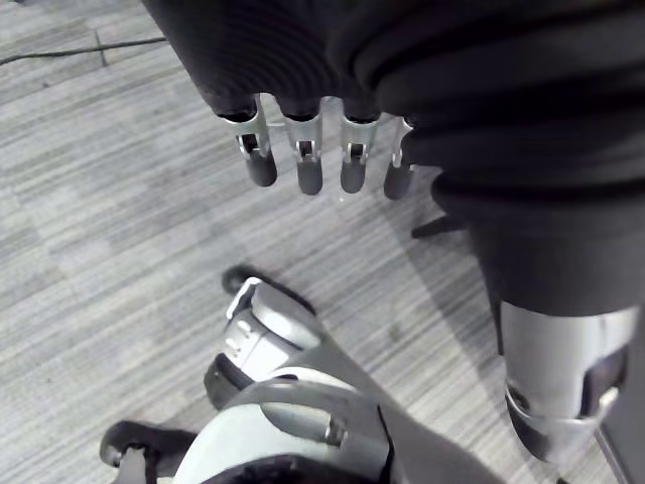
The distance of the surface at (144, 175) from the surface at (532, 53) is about 64.6 centimetres.
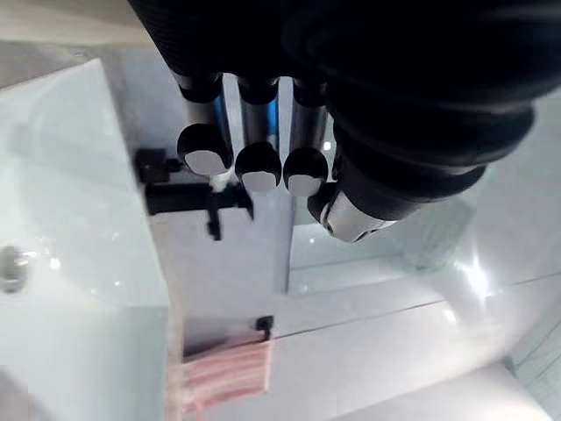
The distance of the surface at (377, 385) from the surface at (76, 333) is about 143.3 centimetres.
